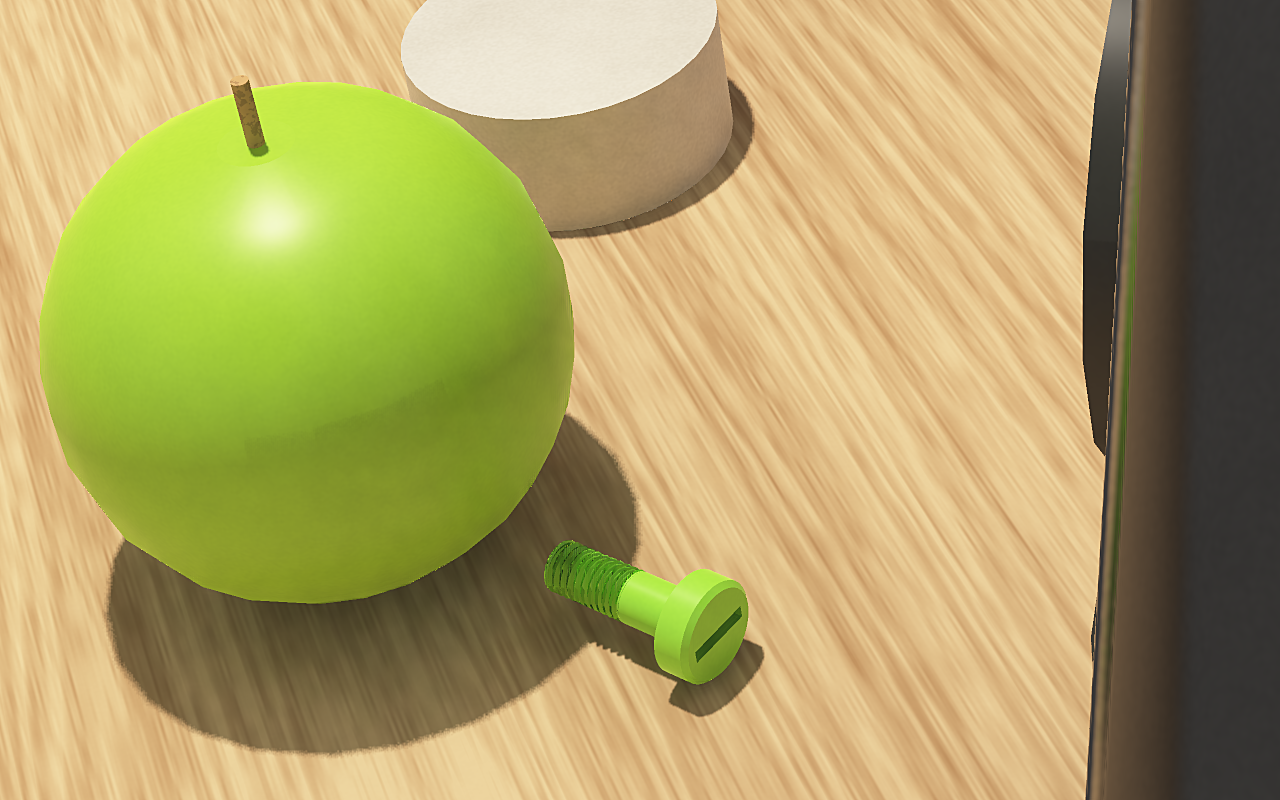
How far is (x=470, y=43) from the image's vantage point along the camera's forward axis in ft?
1.657

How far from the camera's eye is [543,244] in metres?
0.418

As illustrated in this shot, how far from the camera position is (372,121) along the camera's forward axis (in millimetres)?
410

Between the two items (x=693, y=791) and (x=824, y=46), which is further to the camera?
(x=824, y=46)

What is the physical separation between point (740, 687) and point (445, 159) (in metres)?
0.083

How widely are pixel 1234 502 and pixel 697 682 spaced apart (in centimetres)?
22.5

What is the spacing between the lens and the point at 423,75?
1.639 ft

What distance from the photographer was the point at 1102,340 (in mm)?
305

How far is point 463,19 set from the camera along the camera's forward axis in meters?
0.511

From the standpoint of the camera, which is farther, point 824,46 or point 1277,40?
point 824,46

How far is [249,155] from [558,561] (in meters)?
0.071

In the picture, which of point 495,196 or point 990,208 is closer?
point 495,196

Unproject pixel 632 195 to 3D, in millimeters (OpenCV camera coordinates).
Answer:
(-1, -34, 497)

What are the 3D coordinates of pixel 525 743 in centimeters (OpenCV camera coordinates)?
(-1.6, 4.7, 41.0)

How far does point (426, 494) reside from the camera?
0.403m

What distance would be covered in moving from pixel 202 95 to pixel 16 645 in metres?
0.142

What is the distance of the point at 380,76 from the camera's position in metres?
0.544
